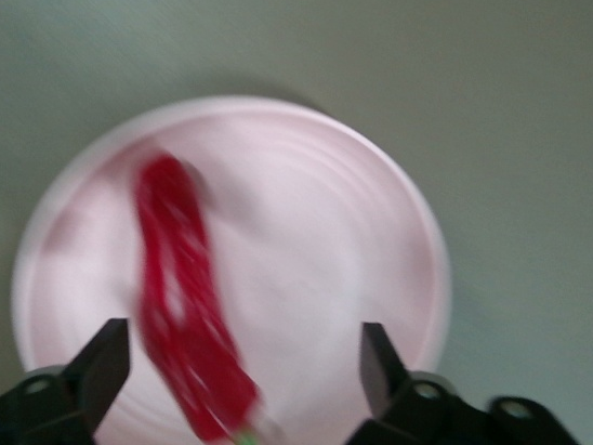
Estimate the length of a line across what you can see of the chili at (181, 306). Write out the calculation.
Real size ≈ 3.7 cm
Endpoints: (139, 320), (217, 296)
Size in the image = √((217 - 139)² + (320 - 296)²) = 82 px
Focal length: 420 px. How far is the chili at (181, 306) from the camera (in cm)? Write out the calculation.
Distance from the camera = focal length · real size / size in the image = 420 · 3.7 / 82 = 19.0 cm
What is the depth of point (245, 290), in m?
0.210
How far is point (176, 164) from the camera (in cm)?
18.2
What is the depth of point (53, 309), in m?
0.189
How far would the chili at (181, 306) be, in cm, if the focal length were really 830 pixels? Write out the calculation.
Distance from the camera = focal length · real size / size in the image = 830 · 3.7 / 82 = 37.5 cm
